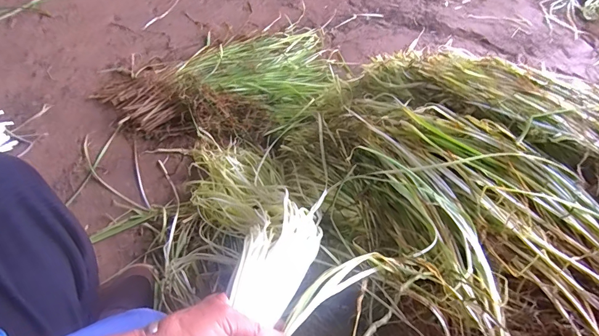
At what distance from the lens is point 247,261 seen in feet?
1.276

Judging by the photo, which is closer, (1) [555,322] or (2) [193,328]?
(2) [193,328]

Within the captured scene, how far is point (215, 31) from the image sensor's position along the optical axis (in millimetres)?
1021

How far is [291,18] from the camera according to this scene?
1077mm

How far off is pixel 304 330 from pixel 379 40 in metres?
0.857

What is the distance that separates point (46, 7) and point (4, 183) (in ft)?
3.105

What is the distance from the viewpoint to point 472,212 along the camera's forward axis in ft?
1.589

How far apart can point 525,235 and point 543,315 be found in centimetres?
9.7

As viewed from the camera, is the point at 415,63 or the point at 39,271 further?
the point at 415,63

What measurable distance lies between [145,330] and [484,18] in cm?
130.5

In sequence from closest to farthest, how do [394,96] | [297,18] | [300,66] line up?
[394,96] < [300,66] < [297,18]

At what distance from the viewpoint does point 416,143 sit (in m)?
0.575

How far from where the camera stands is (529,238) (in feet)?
1.543

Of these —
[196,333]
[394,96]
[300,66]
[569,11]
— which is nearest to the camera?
[196,333]

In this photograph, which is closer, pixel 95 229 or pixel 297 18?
pixel 95 229

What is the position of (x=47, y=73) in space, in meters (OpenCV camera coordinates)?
(-0.622, -0.233, 0.895)

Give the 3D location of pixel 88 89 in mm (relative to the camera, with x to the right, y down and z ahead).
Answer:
(-509, -190, 876)

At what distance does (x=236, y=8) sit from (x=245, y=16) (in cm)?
4.5

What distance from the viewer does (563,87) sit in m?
0.586

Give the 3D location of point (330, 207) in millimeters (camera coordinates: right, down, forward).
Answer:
(50, 66, 600)

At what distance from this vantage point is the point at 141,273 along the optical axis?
642mm

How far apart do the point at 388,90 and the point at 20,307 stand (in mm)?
618

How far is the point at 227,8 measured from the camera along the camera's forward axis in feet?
3.566
